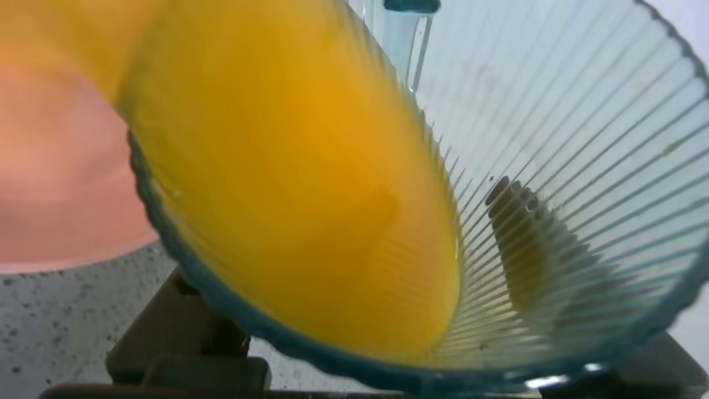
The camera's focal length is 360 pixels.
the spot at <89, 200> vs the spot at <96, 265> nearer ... the spot at <89, 200>
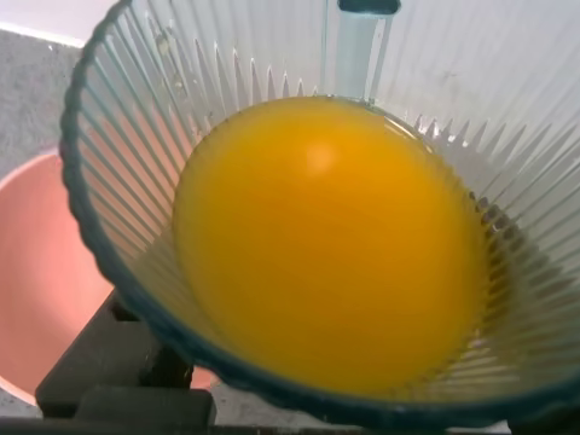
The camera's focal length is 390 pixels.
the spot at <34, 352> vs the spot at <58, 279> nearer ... the spot at <34, 352>
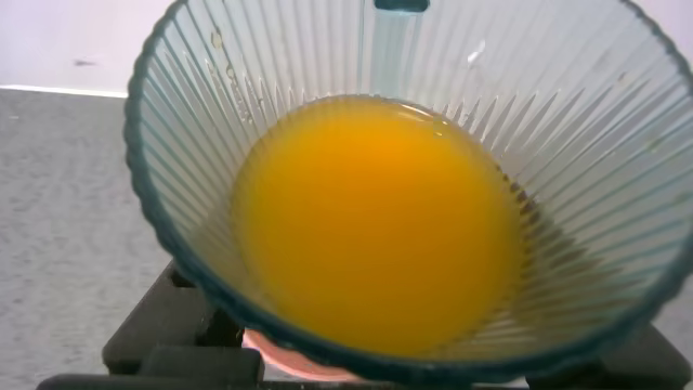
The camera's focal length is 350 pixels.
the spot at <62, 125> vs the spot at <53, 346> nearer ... the spot at <53, 346>
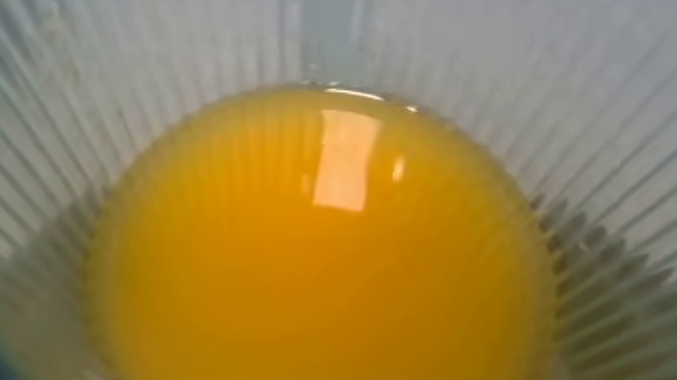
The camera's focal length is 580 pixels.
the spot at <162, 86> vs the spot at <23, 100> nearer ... the spot at <23, 100>
